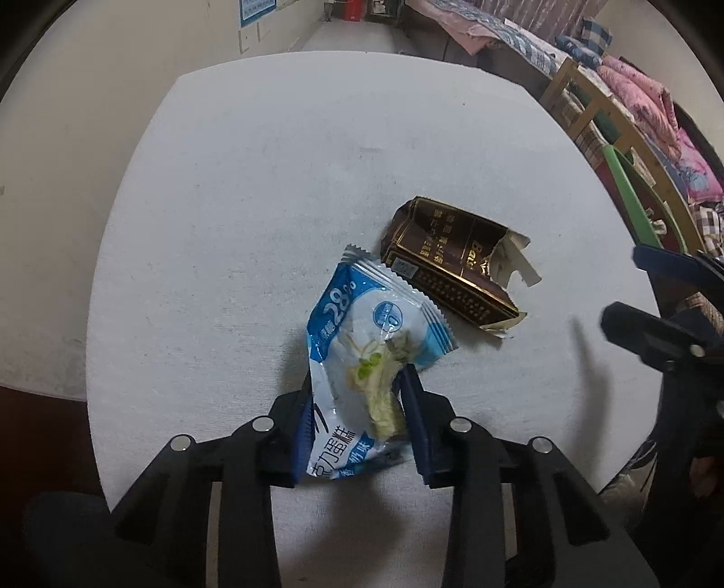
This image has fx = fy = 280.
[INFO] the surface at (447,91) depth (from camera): 0.243 metres
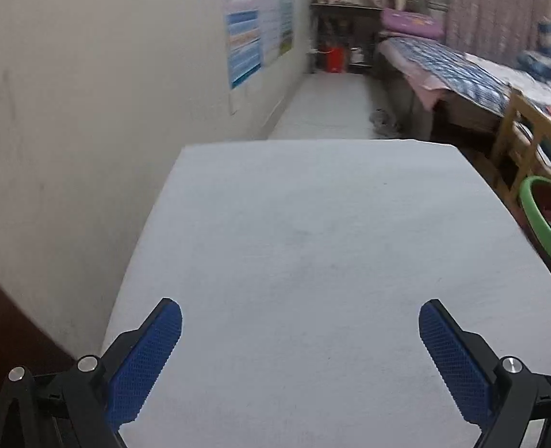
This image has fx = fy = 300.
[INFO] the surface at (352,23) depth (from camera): 2.391 metres
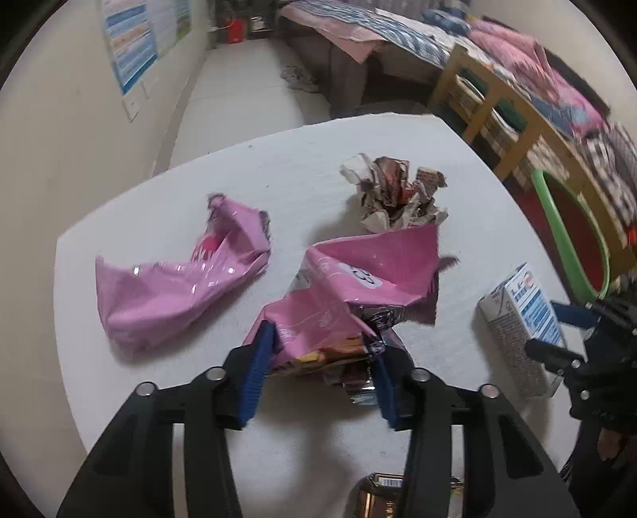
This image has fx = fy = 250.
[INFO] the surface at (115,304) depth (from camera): 0.102 metres
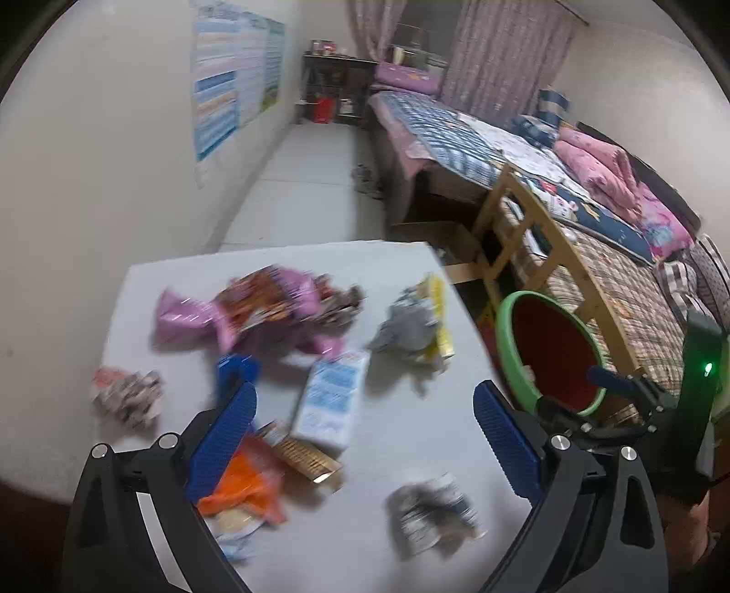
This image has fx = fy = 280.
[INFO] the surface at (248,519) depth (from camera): 0.182 metres
